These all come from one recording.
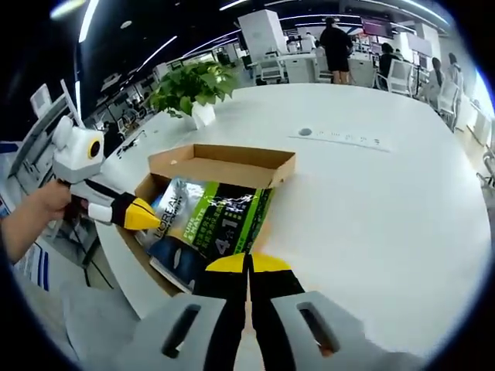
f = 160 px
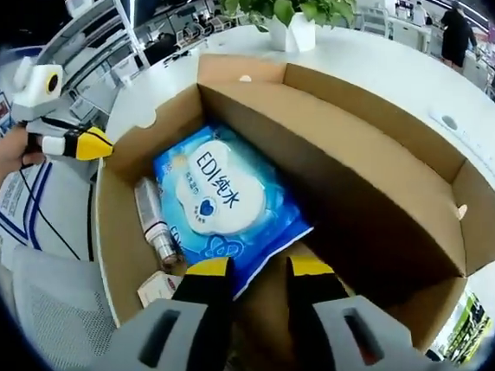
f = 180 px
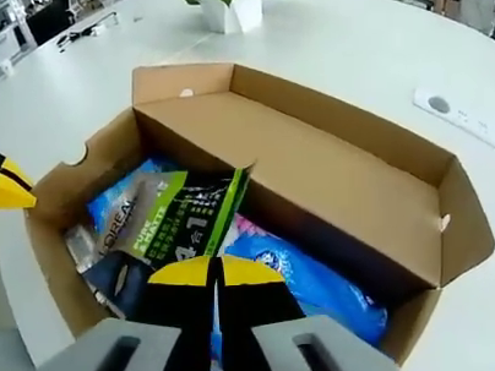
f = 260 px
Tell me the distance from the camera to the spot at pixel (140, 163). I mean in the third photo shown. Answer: Approximately 26.4 cm
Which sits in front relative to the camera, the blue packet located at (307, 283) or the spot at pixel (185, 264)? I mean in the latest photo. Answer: The spot at pixel (185, 264)
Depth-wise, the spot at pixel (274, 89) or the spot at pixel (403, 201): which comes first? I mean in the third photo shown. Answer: The spot at pixel (403, 201)
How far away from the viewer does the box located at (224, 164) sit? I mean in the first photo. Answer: Approximately 38.7 cm
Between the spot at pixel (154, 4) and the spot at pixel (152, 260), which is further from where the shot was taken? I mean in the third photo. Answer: The spot at pixel (154, 4)
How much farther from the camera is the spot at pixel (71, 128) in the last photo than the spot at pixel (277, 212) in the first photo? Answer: 9.5 cm
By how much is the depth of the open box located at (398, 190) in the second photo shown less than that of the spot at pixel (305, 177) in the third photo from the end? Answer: 25.1 cm
